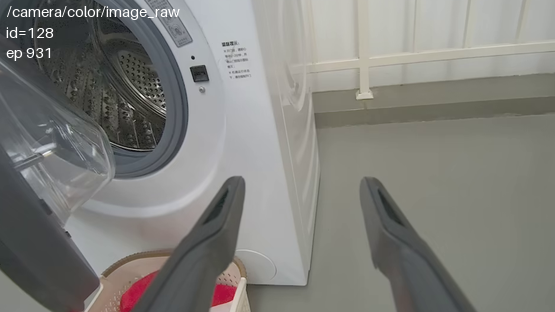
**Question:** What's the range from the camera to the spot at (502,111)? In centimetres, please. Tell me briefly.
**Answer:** Looks like 112.5 centimeters.

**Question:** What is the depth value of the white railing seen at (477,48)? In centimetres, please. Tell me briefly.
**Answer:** Roughly 116.6 centimeters.

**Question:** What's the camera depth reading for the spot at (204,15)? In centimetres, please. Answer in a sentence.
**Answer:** The camera is 36.5 centimeters from the spot at (204,15).

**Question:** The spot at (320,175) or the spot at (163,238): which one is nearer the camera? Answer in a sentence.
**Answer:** The spot at (163,238) is closer to the camera.

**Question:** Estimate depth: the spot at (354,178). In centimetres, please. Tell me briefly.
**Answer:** Maybe 95.6 centimeters.

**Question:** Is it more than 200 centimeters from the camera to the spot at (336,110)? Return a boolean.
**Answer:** false

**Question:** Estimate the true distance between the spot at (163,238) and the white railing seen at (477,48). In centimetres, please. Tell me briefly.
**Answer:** Approximately 135.6 centimeters.

